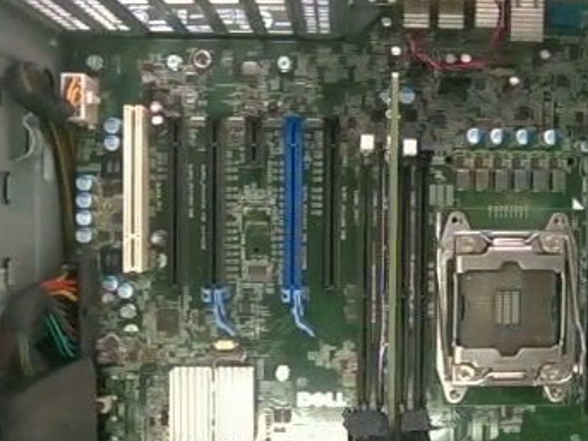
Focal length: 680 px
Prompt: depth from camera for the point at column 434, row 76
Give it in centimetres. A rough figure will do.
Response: 36 cm

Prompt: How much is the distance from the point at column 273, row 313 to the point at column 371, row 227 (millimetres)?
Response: 70 mm

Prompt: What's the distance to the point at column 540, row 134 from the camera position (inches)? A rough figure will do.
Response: 14 in

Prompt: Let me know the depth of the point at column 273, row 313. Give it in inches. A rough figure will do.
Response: 14 in

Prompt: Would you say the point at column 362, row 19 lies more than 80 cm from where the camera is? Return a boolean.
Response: False

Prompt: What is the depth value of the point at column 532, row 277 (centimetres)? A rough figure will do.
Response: 35 cm

